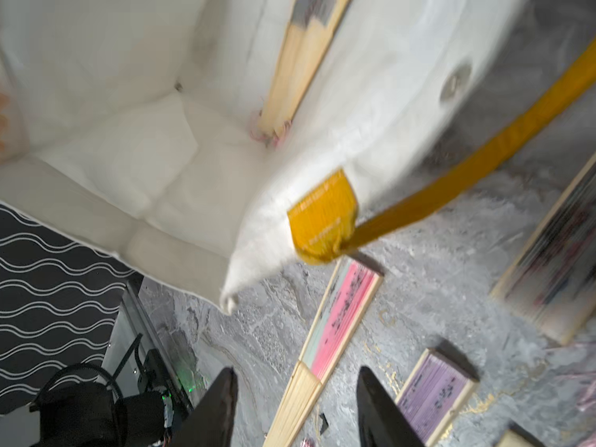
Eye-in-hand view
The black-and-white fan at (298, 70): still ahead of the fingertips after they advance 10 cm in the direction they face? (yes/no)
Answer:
yes
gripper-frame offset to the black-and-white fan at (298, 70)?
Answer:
0.2 cm to the left, 10.3 cm up and 19.6 cm forward
